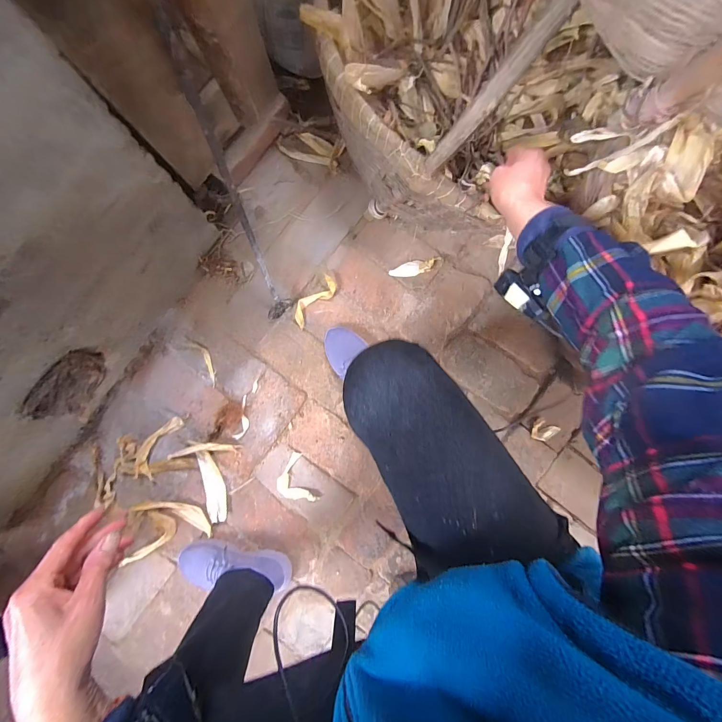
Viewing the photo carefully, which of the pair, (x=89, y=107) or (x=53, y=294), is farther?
(x=53, y=294)

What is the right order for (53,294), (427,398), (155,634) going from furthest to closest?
(155,634), (53,294), (427,398)

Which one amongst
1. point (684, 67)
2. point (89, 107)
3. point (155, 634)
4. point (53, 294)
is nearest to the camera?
point (684, 67)

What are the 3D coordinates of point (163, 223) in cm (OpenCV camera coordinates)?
(-35.2, -24.5, 59.1)

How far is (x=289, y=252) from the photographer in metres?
0.779

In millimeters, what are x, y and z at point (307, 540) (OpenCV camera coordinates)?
(-122, 411, 759)

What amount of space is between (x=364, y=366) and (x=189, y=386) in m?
0.603

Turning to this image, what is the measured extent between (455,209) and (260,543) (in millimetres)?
816

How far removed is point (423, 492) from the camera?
0.326 metres

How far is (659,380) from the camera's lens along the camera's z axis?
218mm

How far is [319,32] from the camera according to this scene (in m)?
0.521

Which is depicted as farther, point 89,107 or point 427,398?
point 89,107

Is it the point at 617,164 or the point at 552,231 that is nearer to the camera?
the point at 552,231

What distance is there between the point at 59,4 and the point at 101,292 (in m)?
0.368

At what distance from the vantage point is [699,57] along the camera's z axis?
31.5 centimetres

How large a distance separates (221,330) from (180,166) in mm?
332

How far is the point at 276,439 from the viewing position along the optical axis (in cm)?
76.0

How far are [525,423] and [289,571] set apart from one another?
62.7cm

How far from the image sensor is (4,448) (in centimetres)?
58.5

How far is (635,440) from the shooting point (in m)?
0.209

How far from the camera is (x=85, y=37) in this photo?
40.9 cm

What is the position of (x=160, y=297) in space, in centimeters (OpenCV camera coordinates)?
(-43.6, -13.9, 72.0)

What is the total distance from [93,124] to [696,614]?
0.669m
